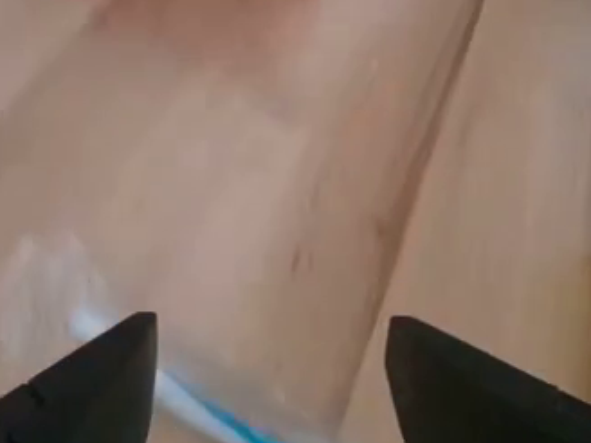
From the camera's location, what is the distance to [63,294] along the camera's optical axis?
0.161 metres

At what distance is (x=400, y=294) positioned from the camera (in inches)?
7.81

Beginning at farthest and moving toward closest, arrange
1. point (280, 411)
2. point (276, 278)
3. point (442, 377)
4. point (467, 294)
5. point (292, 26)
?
point (292, 26), point (467, 294), point (276, 278), point (280, 411), point (442, 377)

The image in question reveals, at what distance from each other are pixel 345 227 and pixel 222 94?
0.218ft

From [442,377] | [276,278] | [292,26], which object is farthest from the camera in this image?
[292,26]

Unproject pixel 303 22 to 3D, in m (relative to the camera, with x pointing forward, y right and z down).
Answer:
(0.248, 0.003, -0.083)

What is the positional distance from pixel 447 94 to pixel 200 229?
0.419ft

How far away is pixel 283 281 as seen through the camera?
18.6 centimetres

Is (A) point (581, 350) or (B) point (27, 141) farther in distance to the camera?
(A) point (581, 350)

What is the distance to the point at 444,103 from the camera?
0.250 metres

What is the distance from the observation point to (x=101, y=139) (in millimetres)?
189

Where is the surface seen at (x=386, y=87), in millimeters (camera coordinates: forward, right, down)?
(244, 36, -54)

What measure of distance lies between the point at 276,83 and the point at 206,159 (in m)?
0.047

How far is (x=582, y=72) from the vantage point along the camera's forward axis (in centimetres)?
29.0

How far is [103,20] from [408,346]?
0.176 metres

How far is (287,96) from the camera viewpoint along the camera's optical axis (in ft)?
0.737

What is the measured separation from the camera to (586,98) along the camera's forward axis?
0.281 metres

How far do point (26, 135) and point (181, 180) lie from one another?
5.2 cm

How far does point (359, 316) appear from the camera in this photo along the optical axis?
0.622ft

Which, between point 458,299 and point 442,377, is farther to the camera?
point 458,299

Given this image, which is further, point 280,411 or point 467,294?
point 467,294

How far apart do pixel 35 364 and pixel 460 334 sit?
0.435ft

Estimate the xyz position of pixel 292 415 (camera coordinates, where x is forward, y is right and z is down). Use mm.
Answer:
(167, -1, 55)
